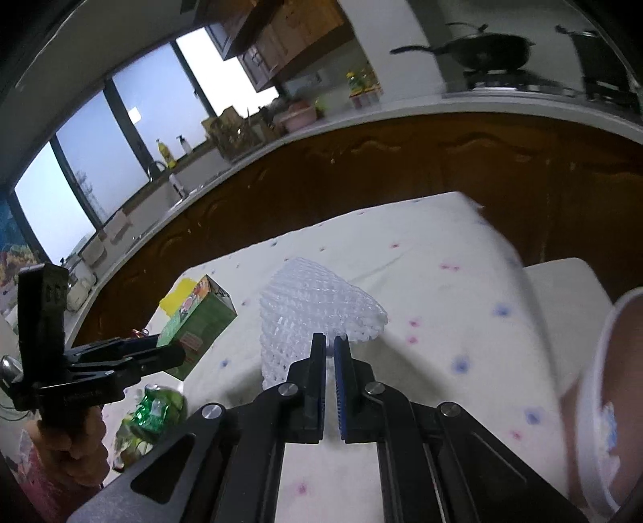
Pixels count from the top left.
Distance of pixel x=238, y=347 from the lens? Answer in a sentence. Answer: The camera is 28.7 centimeters from pixel x=238, y=347.
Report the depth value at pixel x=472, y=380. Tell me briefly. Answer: About 15.0 centimeters from the camera.
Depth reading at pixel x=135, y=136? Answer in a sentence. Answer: The camera is 128.2 centimeters from pixel x=135, y=136.
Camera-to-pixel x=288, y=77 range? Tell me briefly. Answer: About 152.5 centimeters.
